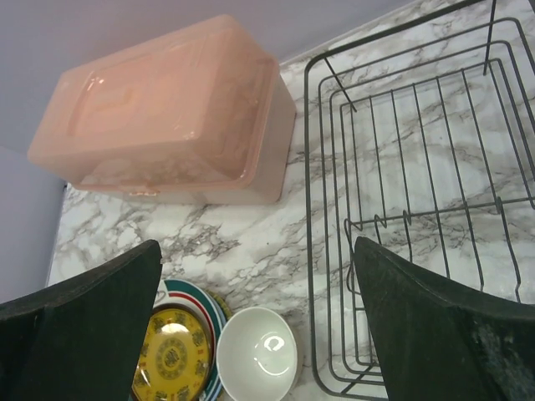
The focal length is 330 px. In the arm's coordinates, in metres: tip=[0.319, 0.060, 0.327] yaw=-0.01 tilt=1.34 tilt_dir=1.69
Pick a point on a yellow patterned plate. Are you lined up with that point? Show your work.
Yellow patterned plate: at (173, 365)
Where the gripper would land if lowered straight down: (390, 311)
Error right in the image ≈ -0.303 m
Error up in the image ≈ -0.061 m
Image right, in the arm's axes = (cos(yaw), sin(yaw)) = (cos(-0.01), sin(-0.01)) = (1.000, -0.010)
Image up, in the arm's axes = (-sin(yaw), cos(yaw)) = (0.010, 1.000)
Move = error right × image right + error up × image up = -0.303 × (1.000, -0.010) + (-0.061) × (0.010, 1.000) = (-0.304, -0.058) m
Goal = tip + move = (0.319, 0.060) + (-0.304, -0.058) = (0.015, 0.002) m
Length of the move = √((-0.304)² + (-0.058)²) = 0.309 m
Lined up (within 0.02 m)? 0.309 ≥ 0.02, so no
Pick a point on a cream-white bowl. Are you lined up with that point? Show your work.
Cream-white bowl: at (259, 357)
Where the gripper would land if lowered straight down: (390, 311)
Error right in the image ≈ -0.185 m
Error up in the image ≈ -0.050 m
Image right, in the arm's axes = (cos(yaw), sin(yaw)) = (cos(-0.01), sin(-0.01)) = (1.000, -0.010)
Image up, in the arm's axes = (-sin(yaw), cos(yaw)) = (0.010, 1.000)
Move = error right × image right + error up × image up = -0.185 × (1.000, -0.010) + (-0.050) × (0.010, 1.000) = (-0.185, -0.048) m
Goal = tip + move = (0.319, 0.060) + (-0.185, -0.048) = (0.134, 0.012) m
Length of the move = √((-0.185)² + (-0.048)²) = 0.191 m
Lined up (within 0.02 m)? 0.191 ≥ 0.02, so no
